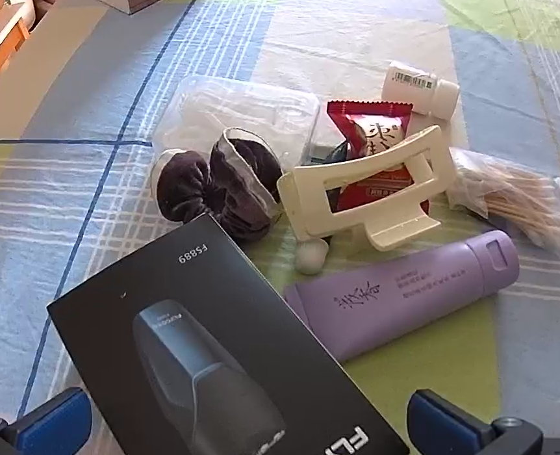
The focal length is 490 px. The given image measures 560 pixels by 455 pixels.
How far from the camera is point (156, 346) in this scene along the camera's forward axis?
163 millimetres

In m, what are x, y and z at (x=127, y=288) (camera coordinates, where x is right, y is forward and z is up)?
(-0.058, 0.176, -0.022)

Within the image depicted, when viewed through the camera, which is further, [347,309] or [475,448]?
[347,309]

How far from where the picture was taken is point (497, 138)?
291 millimetres

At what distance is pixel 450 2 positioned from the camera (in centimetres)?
39.3

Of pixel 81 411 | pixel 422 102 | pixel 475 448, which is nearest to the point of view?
pixel 475 448

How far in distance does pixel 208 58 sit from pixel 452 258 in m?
0.220

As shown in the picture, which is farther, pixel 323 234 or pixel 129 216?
pixel 129 216

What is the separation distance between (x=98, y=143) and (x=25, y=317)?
0.392 ft

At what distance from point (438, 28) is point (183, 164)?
0.859ft

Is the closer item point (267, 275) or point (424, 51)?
point (267, 275)

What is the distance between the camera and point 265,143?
0.230 metres

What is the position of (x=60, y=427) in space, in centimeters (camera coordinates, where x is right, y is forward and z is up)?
(-5.6, 10.7, -5.0)

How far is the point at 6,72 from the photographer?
33.1 centimetres

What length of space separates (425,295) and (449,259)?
21 millimetres

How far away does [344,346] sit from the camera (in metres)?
0.202

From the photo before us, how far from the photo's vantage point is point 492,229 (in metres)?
0.251

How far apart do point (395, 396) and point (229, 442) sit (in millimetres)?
85

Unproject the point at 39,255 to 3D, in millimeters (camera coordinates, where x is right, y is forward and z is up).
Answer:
(-128, 236, -13)

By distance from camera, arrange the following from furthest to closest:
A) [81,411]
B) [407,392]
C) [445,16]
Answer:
1. [445,16]
2. [407,392]
3. [81,411]

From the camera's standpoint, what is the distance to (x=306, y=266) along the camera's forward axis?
0.229 m

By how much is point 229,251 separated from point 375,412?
8.3 centimetres

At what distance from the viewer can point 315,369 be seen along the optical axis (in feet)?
0.525
